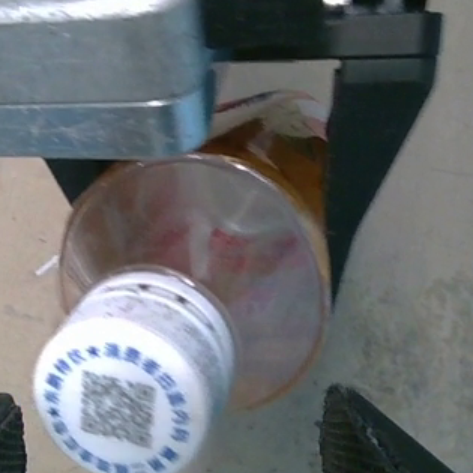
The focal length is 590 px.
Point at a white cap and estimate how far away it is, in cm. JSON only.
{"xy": [132, 376], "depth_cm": 8.9}
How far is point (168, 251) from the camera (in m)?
0.124
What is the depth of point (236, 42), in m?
0.080
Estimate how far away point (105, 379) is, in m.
0.090
